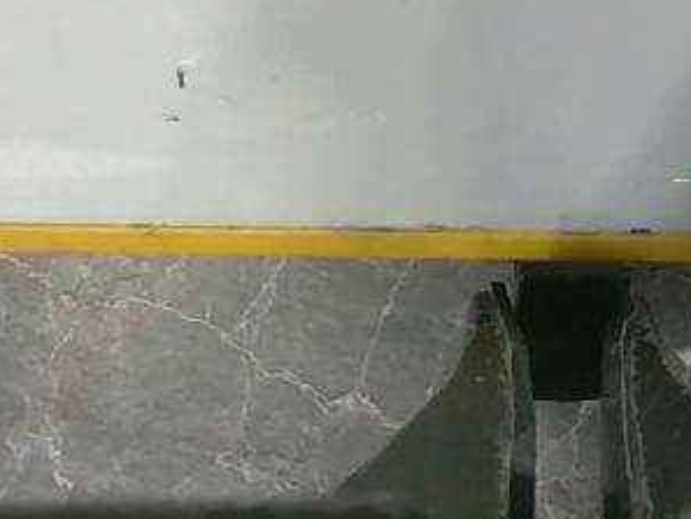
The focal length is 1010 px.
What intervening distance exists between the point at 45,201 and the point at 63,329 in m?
0.043

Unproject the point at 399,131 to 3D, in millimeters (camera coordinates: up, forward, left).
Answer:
(15, 122, -7)

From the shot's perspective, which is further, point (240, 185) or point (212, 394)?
point (212, 394)

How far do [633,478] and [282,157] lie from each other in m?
0.064

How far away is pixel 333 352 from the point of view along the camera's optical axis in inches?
6.69

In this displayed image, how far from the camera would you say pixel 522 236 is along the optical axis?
0.133 m

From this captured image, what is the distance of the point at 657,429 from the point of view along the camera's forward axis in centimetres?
9.0

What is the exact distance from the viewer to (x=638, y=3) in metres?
0.102

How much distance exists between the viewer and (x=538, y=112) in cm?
11.6

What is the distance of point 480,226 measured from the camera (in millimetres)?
133

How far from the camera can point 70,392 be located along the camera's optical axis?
18.2 cm

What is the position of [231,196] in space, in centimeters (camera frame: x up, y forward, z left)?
(0.8, 13.6, 1.4)

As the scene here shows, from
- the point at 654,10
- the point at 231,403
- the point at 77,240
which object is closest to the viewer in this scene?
the point at 654,10

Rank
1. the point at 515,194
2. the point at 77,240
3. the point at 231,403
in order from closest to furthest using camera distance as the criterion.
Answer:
the point at 515,194 < the point at 77,240 < the point at 231,403

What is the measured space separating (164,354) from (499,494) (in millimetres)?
105

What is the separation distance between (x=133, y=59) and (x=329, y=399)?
2.82 inches

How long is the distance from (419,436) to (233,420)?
0.086 metres

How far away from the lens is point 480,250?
5.37 inches

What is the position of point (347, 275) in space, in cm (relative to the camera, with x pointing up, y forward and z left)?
(-0.3, 16.7, -0.1)

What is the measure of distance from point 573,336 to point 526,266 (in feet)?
0.070

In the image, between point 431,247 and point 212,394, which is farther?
point 212,394

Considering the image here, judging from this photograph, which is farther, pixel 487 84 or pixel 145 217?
pixel 145 217

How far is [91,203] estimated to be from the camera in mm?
140
